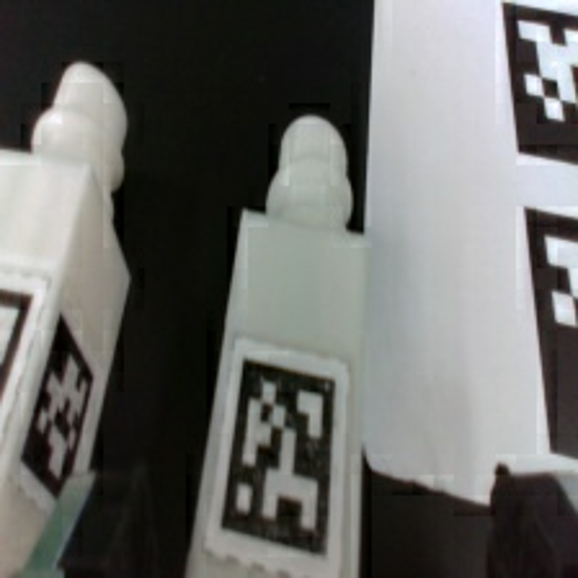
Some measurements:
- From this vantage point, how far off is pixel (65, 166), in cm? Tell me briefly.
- Relative to the camera, pixel (65, 166) sits at a depth of 10.1 cm.
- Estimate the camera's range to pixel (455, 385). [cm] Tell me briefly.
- The depth of pixel (455, 385) is 11.6 cm.
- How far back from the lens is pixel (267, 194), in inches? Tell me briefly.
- From the viewpoint of this photo, pixel (267, 194) is 5.4 in away.
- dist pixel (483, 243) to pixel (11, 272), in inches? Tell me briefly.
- The distance separating pixel (483, 243) and pixel (11, 272) is roughly 5.2 in.
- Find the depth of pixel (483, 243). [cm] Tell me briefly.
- Pixel (483, 243) lies at roughly 13.2 cm from the camera.
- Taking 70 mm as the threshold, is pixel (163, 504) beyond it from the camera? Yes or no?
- Yes
